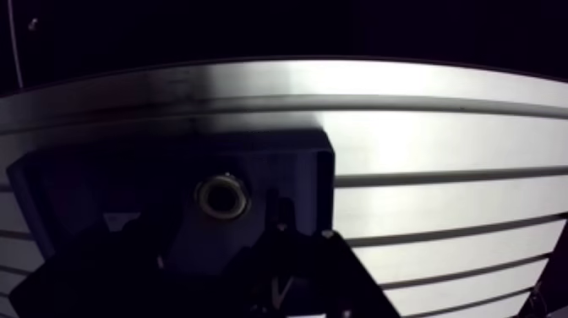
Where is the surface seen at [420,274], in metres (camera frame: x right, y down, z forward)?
(0.114, 0.087, 0.238)

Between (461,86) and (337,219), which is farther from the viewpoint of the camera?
(337,219)

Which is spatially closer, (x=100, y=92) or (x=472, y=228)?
(x=100, y=92)

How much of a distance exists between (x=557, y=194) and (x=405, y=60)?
19.8 centimetres

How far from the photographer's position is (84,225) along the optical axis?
0.206 m

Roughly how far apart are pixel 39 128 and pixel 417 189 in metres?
0.264

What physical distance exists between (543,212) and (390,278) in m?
0.155

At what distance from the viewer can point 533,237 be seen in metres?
0.228

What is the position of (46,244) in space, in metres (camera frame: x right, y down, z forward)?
(-0.170, 0.056, 0.185)

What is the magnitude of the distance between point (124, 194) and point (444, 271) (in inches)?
9.96

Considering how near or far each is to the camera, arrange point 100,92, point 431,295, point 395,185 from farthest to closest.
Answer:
point 431,295 > point 395,185 > point 100,92

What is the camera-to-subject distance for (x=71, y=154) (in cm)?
17.1

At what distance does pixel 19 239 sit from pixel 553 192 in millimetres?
483

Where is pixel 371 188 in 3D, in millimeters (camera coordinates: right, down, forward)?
(58, 13, 201)

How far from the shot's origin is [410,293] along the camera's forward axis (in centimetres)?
24.8

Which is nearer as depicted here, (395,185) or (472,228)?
(395,185)

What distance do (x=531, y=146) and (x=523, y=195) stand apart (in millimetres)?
44

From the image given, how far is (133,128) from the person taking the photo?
0.594ft

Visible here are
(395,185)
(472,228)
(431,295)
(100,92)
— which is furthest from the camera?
(431,295)

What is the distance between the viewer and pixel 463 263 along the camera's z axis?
236 millimetres

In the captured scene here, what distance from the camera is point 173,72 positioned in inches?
6.58

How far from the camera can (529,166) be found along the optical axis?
0.196 metres

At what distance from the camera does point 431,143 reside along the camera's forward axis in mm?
187
